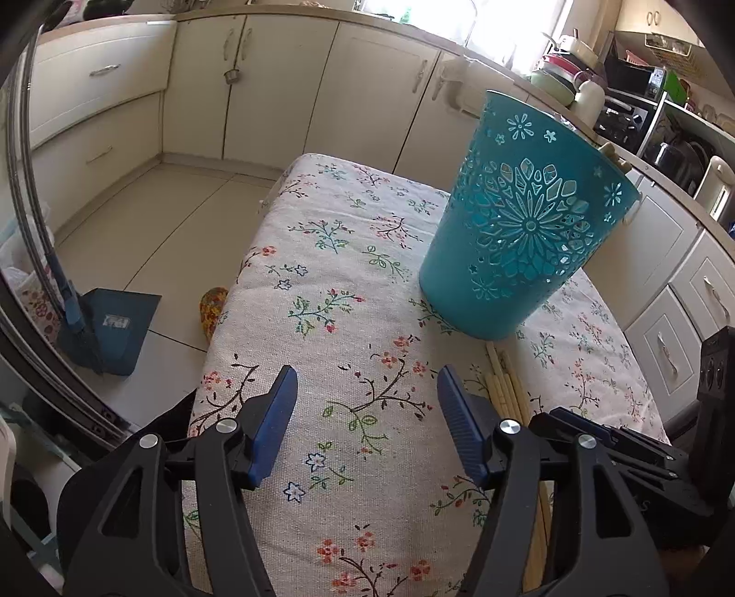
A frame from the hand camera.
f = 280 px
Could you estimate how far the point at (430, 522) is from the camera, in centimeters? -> 10.3 cm
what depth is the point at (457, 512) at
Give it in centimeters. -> 10.9 cm
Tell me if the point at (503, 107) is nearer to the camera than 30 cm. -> Yep
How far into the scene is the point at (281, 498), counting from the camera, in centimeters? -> 9.5 cm
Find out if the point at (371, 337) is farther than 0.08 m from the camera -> Yep
